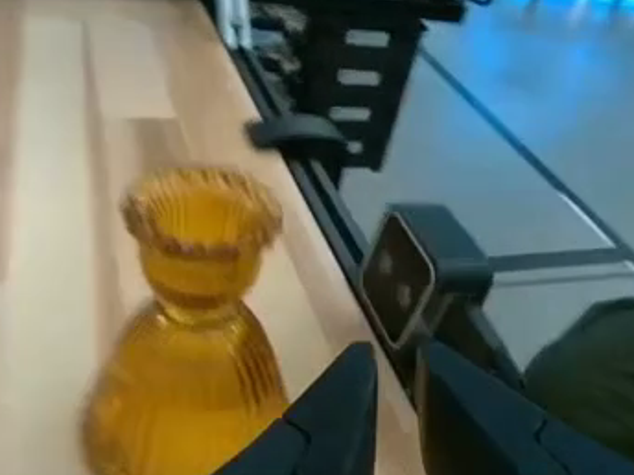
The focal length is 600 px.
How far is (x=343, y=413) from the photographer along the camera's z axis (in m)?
0.07

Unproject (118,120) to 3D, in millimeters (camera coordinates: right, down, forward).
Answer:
(-127, -75, 395)

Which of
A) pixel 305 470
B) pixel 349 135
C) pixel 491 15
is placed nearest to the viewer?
pixel 305 470

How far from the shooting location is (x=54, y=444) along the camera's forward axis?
0.21 meters

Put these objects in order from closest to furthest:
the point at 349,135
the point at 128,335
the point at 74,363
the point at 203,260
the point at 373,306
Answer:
the point at 203,260
the point at 128,335
the point at 74,363
the point at 373,306
the point at 349,135

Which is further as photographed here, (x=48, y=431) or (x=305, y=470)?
(x=48, y=431)

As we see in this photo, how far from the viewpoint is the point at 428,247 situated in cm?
23.2

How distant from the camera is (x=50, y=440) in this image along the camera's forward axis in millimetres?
208

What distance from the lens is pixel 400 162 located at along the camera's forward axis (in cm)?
245.1

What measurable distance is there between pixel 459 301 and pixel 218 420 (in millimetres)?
103

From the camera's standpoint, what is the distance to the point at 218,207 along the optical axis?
16.8 centimetres

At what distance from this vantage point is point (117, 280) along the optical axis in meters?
0.28

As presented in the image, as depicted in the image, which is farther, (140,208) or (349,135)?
(349,135)

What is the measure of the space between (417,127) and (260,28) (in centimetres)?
217.0

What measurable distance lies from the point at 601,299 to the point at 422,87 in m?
1.64

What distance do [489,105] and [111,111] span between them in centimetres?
295.2

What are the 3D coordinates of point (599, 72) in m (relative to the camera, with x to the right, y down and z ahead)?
(1.895, -1.103, 3.954)

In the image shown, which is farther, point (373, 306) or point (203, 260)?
point (373, 306)

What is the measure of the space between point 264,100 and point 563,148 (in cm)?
270.3

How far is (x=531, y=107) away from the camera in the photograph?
3.20 metres

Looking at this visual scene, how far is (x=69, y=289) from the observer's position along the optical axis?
10.52 inches

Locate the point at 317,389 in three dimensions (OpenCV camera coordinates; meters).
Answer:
(0.000, 0.022, 0.083)

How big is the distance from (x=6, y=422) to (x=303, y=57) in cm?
56.1
